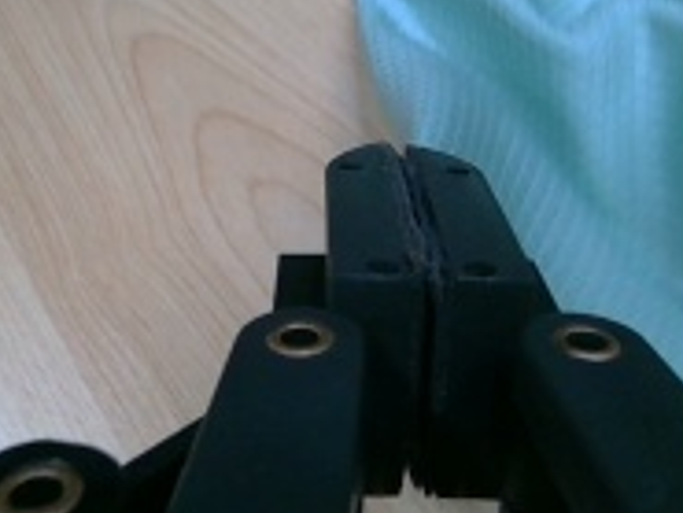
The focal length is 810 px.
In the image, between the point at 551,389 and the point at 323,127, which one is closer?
the point at 551,389

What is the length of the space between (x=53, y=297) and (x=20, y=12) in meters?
0.080

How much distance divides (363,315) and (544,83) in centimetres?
9.5

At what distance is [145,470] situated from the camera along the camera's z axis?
0.220 ft

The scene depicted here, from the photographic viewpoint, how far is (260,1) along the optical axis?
0.184 m

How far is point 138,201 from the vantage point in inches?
6.30

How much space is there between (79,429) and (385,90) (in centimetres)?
8.9

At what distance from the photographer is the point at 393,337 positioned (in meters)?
0.082

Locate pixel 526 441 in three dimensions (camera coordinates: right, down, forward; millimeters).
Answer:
(17, 17, 76)

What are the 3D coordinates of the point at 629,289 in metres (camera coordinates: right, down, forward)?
(0.047, 0.005, 0.134)

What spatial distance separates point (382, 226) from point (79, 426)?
7.6cm

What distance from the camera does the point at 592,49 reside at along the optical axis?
0.158 meters

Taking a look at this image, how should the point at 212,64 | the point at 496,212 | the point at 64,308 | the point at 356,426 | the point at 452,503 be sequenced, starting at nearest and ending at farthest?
the point at 356,426
the point at 496,212
the point at 452,503
the point at 64,308
the point at 212,64

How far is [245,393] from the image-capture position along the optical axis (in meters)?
0.066

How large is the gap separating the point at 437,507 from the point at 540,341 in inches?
2.46

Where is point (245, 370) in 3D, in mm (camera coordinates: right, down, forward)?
(-8, 10, 69)

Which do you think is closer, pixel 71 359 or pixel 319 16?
pixel 71 359

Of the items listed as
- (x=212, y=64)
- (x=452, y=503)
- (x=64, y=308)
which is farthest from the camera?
(x=212, y=64)

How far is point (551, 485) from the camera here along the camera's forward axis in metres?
0.072

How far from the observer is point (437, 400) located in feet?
0.269

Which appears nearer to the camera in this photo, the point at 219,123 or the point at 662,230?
the point at 662,230

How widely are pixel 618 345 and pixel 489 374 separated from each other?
0.013 meters

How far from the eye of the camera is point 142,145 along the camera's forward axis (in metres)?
0.166
